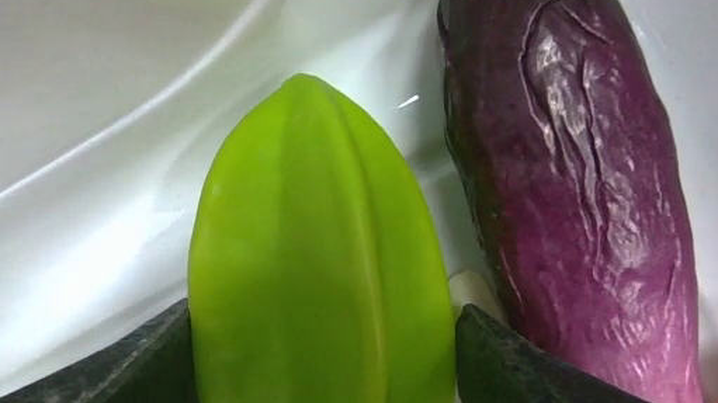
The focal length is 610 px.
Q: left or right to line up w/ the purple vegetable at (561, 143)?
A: Right, as far as I can tell.
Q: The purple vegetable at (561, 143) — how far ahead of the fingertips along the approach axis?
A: 7 mm ahead.
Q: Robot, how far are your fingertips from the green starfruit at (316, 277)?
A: That's about 34 mm.
